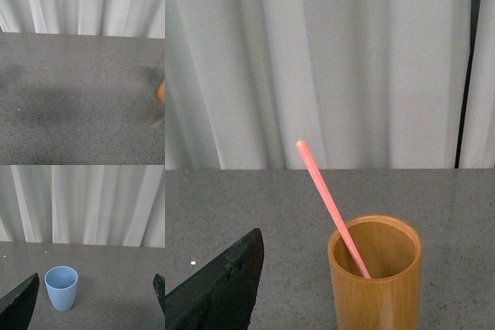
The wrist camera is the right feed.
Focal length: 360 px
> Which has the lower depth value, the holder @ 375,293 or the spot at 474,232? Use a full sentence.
Of the holder @ 375,293 and the spot at 474,232, nearest the camera position is the holder @ 375,293.
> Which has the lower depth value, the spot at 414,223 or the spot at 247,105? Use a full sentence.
Of the spot at 414,223 and the spot at 247,105, nearest the camera position is the spot at 414,223.
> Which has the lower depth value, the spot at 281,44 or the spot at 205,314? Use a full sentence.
Of the spot at 281,44 and the spot at 205,314, nearest the camera position is the spot at 205,314.
